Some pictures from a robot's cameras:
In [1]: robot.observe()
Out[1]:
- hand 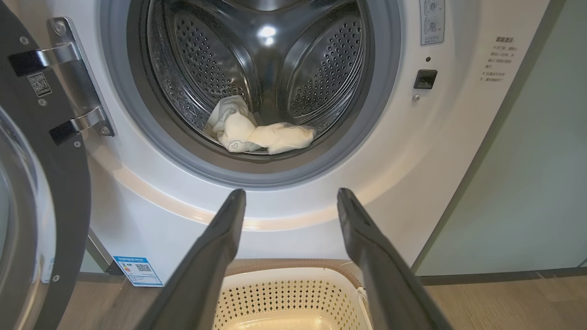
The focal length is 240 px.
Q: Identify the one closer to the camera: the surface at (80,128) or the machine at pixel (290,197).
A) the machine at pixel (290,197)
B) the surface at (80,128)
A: B
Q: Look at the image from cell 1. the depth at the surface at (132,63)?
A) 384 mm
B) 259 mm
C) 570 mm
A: B
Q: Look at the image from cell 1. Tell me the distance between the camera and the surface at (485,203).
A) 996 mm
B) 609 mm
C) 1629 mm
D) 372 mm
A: D
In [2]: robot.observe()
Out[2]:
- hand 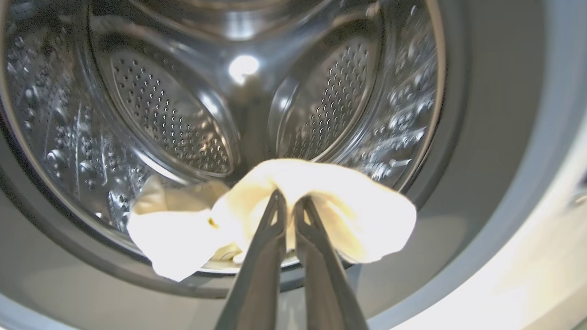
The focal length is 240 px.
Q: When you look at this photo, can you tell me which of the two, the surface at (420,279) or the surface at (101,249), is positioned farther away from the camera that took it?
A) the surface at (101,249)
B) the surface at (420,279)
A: A
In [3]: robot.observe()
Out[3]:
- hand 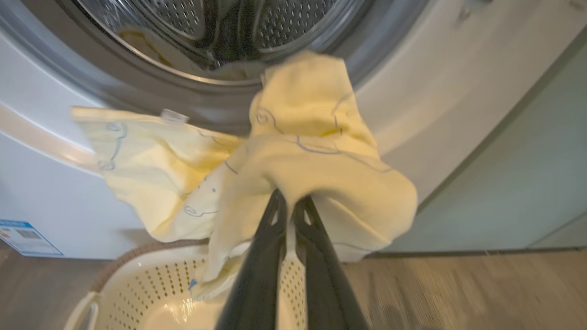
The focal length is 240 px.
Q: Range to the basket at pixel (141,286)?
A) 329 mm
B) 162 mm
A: A
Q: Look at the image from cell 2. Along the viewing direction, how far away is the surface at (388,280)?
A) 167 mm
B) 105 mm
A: A
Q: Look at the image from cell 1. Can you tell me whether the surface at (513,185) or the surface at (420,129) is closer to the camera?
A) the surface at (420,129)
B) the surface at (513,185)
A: A
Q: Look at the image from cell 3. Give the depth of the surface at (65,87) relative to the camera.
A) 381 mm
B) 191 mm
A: B
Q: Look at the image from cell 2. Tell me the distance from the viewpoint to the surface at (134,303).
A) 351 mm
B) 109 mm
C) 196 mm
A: C
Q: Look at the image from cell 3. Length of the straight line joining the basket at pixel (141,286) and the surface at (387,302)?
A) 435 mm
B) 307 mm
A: A
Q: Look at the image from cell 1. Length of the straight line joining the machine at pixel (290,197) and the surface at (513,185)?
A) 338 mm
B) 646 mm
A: A
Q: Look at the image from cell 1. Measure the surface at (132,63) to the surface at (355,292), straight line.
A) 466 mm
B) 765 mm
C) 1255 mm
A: A
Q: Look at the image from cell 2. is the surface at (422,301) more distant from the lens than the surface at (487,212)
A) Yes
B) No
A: A
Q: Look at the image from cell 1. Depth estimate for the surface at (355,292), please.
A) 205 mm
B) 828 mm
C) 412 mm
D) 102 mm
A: C
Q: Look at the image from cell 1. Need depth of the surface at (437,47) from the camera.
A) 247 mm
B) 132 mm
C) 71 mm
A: A
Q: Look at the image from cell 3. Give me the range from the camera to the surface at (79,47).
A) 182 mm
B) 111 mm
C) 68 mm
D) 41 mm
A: A
